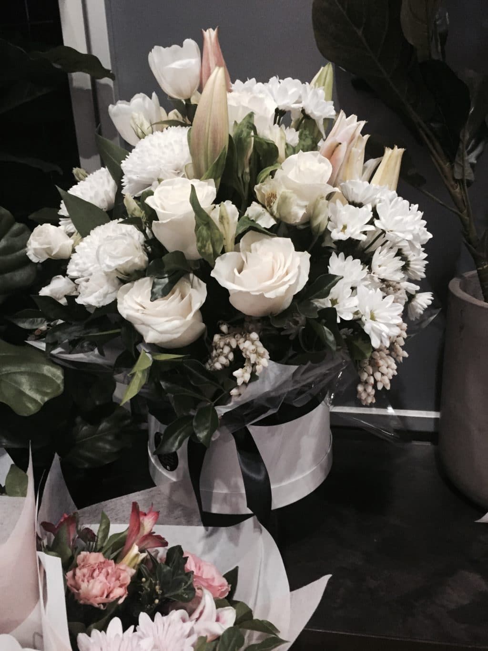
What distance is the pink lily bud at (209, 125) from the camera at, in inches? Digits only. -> 31.0
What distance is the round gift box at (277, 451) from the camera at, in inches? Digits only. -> 35.9
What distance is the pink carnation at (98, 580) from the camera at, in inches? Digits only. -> 26.6
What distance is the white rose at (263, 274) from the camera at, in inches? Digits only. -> 29.2
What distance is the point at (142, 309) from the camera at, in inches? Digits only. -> 30.0
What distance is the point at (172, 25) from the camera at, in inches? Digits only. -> 42.9
